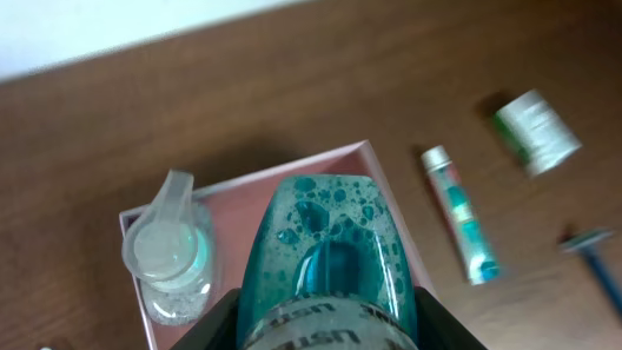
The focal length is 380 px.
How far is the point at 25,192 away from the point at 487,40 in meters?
0.547

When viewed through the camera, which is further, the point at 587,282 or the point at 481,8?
the point at 481,8

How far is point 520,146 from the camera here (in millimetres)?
427

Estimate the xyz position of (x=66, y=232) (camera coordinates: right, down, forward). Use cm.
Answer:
(-21.8, 5.2, 35.2)

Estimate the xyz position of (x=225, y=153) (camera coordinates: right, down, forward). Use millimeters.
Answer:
(-86, -22, 395)

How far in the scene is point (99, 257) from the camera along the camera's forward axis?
34.8 centimetres

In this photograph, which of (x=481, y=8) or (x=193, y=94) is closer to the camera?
(x=193, y=94)

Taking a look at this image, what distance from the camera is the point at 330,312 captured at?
2.49 inches

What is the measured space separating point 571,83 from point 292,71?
374 millimetres

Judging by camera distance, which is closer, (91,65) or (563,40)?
(91,65)

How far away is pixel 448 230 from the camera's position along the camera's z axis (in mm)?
399

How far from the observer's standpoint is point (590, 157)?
0.454 meters

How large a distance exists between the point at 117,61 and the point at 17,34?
84mm

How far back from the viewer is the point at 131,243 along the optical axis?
200 millimetres

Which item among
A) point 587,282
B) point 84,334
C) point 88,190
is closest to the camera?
point 84,334

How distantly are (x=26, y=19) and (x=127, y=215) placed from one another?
0.217 metres

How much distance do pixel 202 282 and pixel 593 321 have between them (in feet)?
1.323

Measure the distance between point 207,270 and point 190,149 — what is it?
0.578ft

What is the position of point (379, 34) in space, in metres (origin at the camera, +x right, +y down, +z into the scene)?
(0.086, -0.175, 0.472)

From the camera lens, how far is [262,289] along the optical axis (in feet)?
0.247

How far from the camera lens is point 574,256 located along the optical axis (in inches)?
16.07

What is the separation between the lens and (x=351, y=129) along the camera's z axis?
16.68 inches

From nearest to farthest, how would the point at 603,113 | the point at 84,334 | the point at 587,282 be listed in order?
the point at 84,334
the point at 587,282
the point at 603,113
